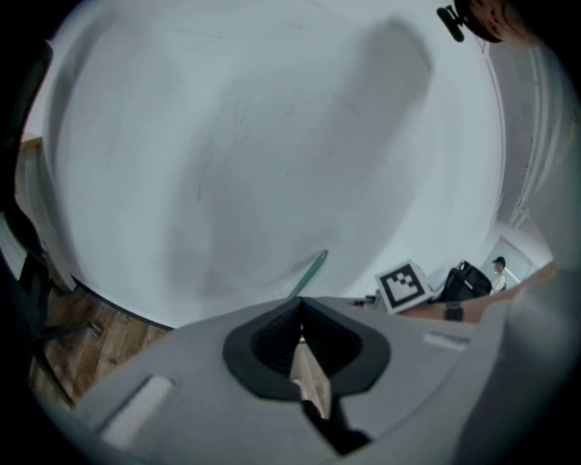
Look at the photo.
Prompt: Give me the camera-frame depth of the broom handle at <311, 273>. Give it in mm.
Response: Approximately 372 mm.

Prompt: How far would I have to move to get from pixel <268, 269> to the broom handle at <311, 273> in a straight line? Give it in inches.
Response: About 4.9 in apart.

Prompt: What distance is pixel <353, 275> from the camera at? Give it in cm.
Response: Estimated at 41.6 cm.

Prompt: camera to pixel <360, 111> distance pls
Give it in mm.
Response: The depth is 201 mm.

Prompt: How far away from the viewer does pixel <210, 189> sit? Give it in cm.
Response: Pixel <210, 189> sits about 22.3 cm away.

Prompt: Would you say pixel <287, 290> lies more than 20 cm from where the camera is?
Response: yes

